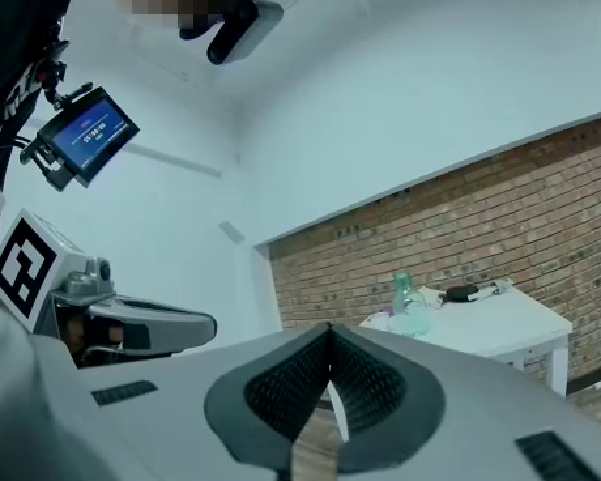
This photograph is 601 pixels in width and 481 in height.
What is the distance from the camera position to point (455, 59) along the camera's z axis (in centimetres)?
68.7

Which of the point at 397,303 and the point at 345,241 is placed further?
the point at 345,241

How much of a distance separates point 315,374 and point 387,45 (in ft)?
6.115

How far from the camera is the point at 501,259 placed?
696 millimetres

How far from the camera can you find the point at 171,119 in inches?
57.78

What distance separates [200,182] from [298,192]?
906 mm

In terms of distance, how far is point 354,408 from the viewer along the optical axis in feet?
0.253

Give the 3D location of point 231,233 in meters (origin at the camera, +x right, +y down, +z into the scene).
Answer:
(-0.612, -0.059, 1.740)

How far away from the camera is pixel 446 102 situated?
761mm

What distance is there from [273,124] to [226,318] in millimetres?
1724

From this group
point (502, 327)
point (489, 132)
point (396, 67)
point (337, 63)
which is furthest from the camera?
point (337, 63)

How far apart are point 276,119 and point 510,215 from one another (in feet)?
6.341

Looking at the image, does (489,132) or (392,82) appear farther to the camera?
(392,82)

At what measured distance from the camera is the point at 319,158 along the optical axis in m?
1.307

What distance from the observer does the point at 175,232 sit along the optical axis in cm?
138.9

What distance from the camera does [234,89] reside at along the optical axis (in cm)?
192.1

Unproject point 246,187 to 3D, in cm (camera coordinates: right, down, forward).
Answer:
(-52.7, -49.9, 184.0)
